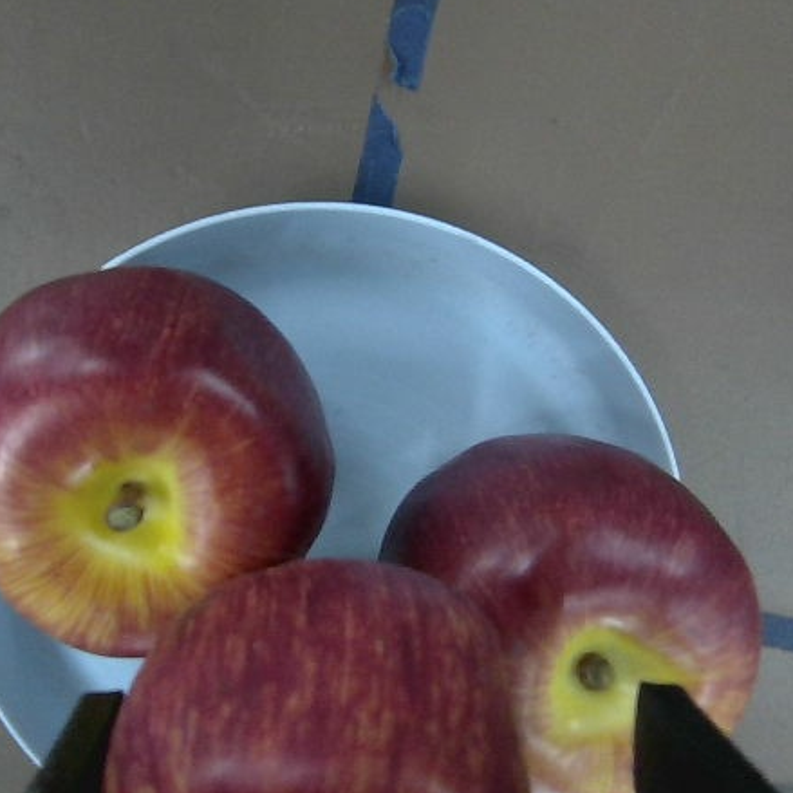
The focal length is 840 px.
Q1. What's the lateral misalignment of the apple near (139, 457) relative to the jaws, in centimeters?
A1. 4.3 centimeters left

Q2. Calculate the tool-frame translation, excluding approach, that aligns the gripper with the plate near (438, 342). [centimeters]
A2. 1.8 centimeters right, 6.9 centimeters up

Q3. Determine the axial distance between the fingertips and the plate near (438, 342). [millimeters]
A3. 55 millimeters

